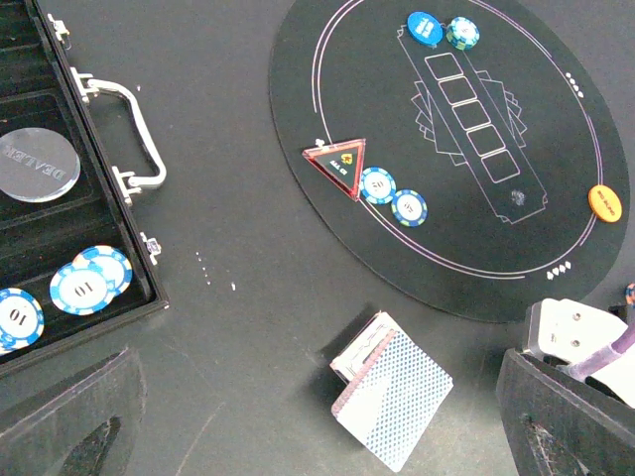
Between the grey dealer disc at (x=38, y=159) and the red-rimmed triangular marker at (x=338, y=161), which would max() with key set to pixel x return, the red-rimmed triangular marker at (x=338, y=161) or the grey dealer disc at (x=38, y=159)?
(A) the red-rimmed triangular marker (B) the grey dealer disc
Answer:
A
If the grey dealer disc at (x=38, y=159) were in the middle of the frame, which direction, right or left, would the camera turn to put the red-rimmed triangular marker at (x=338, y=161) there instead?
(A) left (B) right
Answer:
B
